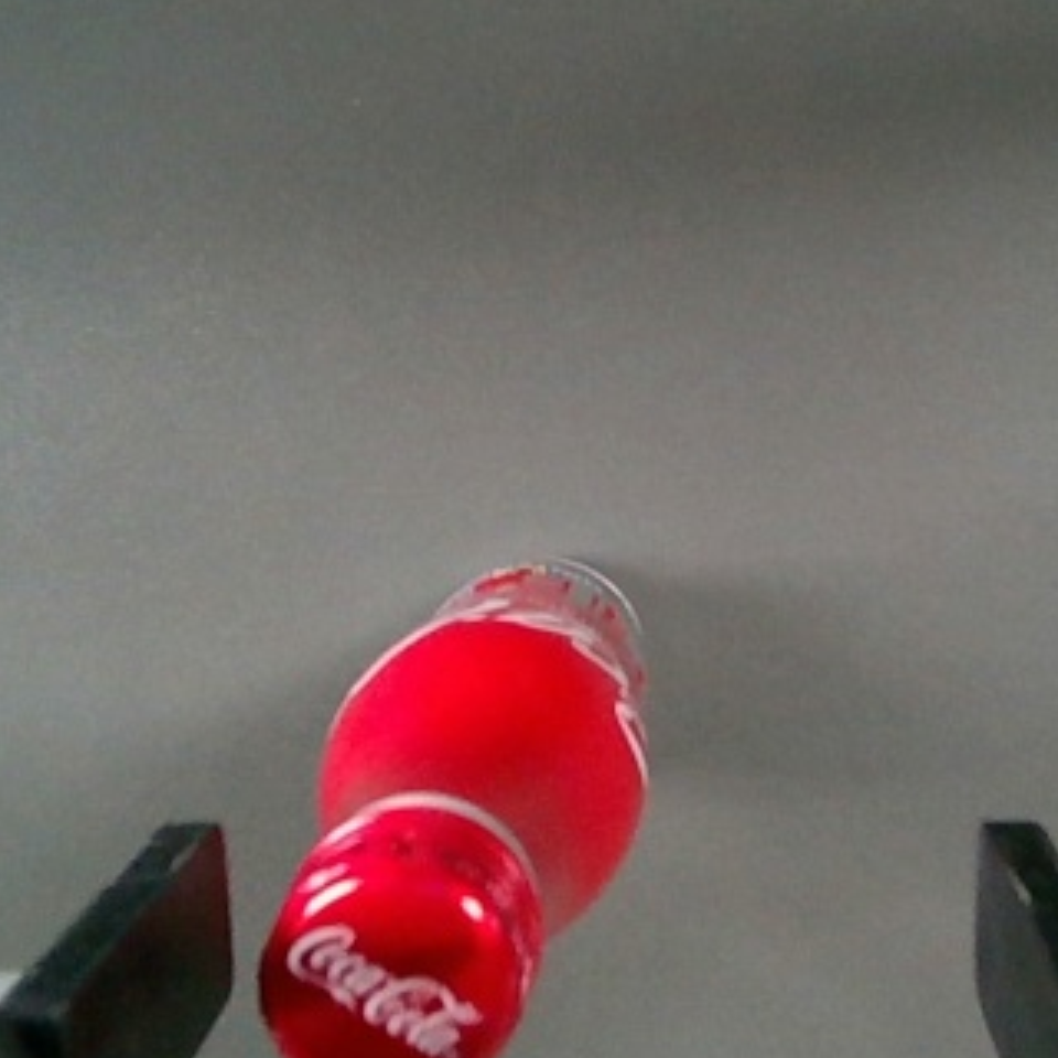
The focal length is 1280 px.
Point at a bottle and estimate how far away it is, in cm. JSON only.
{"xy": [464, 821], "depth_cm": 14.3}
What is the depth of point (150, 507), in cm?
29.8
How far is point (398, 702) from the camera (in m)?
0.180
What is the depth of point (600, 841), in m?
0.172
